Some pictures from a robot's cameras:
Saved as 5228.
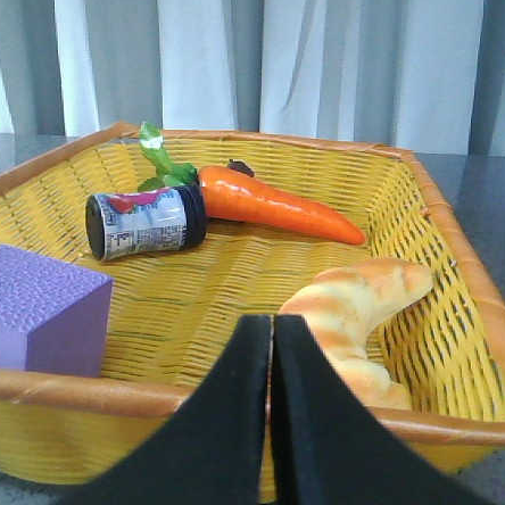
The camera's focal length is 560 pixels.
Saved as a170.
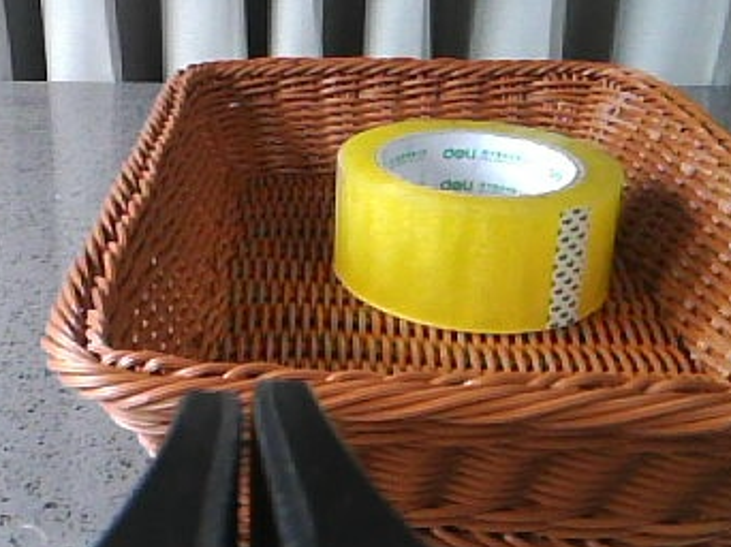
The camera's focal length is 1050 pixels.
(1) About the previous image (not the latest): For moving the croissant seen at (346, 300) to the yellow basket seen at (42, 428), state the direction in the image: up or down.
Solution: Down.
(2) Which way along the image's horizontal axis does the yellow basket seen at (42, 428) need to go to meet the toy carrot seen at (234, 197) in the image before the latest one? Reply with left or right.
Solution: Right.
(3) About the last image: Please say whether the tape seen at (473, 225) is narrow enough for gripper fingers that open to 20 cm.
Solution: Yep.
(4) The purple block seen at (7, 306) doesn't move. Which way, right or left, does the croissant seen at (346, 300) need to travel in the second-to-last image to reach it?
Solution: Left.
